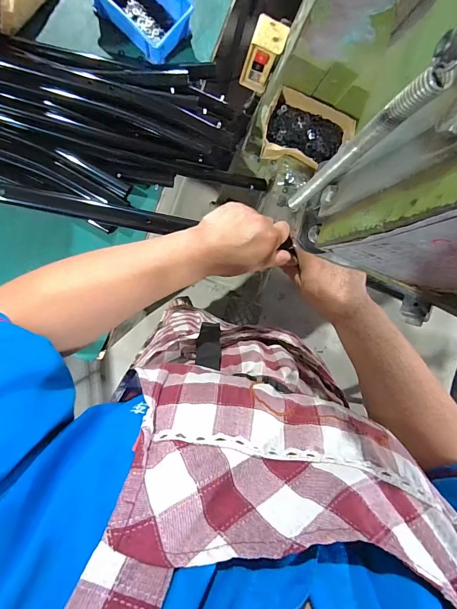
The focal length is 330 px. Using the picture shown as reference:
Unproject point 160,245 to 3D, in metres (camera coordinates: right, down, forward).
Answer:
(-0.069, -0.060, 0.339)

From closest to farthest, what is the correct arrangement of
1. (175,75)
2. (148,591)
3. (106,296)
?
(148,591), (106,296), (175,75)

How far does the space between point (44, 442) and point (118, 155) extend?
0.49 metres

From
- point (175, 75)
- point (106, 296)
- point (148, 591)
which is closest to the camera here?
point (148, 591)

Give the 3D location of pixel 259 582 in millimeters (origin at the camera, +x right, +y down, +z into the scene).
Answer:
(15, 133, 160)

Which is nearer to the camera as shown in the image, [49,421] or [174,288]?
[49,421]

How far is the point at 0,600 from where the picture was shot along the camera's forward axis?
0.13m

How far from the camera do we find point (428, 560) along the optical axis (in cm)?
17.0

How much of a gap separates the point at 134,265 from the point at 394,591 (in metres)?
0.29

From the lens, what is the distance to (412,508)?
19.9cm

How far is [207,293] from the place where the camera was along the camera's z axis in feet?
4.67

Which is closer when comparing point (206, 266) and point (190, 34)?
point (206, 266)

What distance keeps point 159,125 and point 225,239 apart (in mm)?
301

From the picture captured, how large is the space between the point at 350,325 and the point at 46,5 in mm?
690

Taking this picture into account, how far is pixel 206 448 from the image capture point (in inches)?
7.83

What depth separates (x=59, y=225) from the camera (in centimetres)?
56.1

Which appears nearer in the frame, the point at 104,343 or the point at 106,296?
the point at 106,296

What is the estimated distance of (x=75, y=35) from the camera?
550 millimetres

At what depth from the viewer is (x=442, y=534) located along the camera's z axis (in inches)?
7.69

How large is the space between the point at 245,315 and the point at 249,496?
3.695 ft

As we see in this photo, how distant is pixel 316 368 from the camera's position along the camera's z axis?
0.47 m

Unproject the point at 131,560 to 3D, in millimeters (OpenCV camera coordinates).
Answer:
(-44, 116, 152)

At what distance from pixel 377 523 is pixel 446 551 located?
5.5 cm
